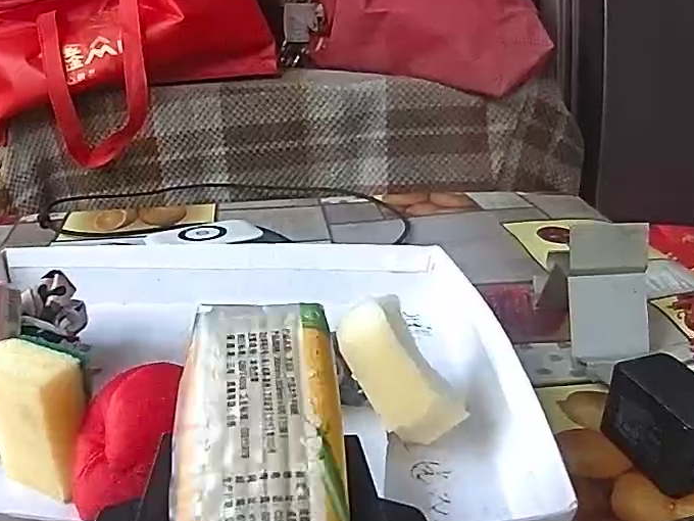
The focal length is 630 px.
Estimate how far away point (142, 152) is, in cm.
74.2
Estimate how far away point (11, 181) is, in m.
0.76
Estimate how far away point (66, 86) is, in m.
0.68
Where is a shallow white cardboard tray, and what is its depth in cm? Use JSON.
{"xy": [503, 353], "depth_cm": 27.3}
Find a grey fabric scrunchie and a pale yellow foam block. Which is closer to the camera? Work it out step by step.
Grey fabric scrunchie: pixel (54, 308), depth ≈ 30.0 cm
Pale yellow foam block: pixel (401, 374), depth ≈ 24.4 cm
Depths: 24.4 < 30.0
Answer: pale yellow foam block
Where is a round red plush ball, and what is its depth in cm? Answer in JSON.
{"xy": [126, 435], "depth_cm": 19.6}
